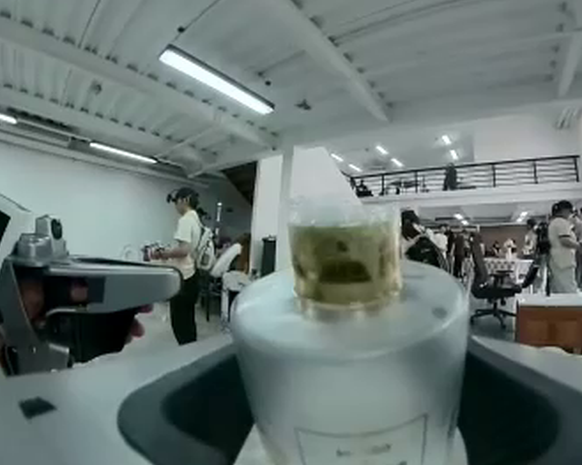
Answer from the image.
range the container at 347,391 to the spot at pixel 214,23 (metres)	2.6
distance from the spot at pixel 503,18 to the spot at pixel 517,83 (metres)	1.0
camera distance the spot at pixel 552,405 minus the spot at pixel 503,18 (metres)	-1.1
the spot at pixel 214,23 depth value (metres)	1.8
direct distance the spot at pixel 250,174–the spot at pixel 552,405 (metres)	5.4
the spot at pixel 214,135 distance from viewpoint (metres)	4.3
